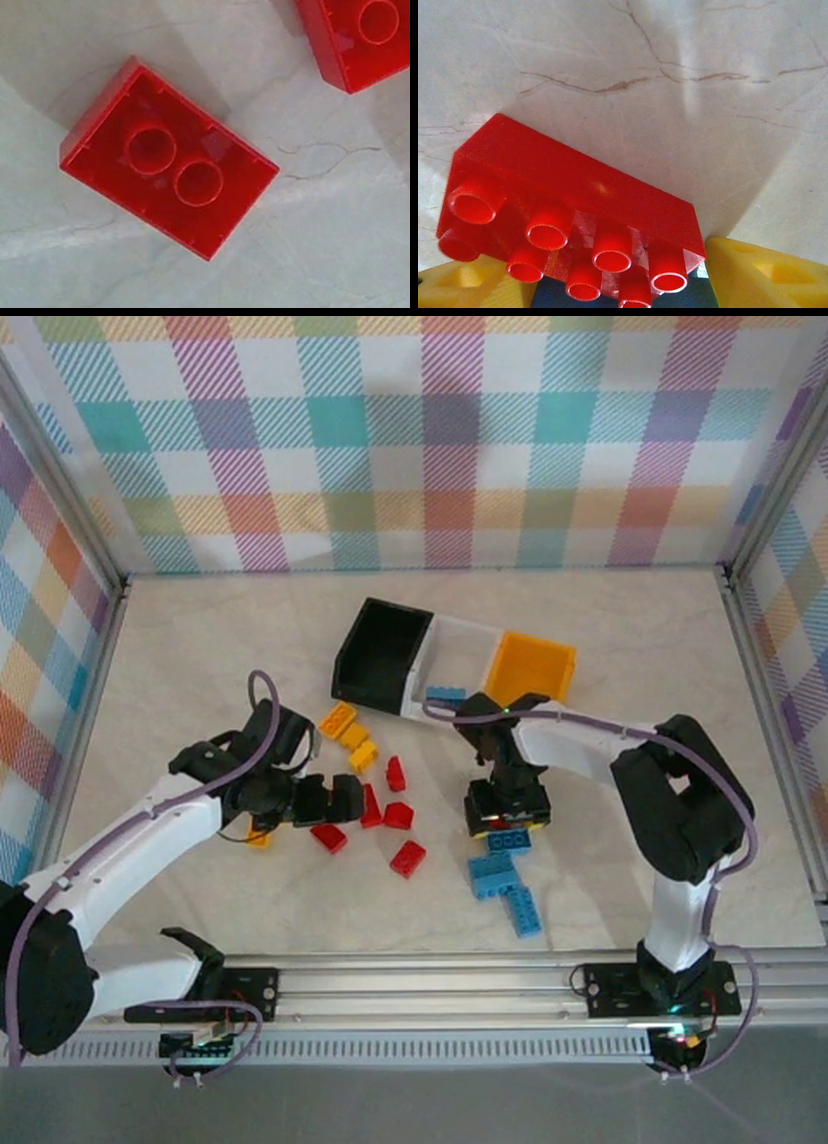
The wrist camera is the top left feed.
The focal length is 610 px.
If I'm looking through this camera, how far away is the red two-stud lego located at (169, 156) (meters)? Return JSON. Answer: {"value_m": 0.161}
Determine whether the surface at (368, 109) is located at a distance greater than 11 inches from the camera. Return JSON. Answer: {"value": false}
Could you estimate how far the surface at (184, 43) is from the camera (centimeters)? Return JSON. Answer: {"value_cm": 17.4}
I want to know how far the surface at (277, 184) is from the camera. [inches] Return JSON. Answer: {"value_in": 7.6}
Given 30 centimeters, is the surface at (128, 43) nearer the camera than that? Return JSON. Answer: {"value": true}
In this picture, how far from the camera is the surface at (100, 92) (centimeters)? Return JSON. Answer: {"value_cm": 17.4}
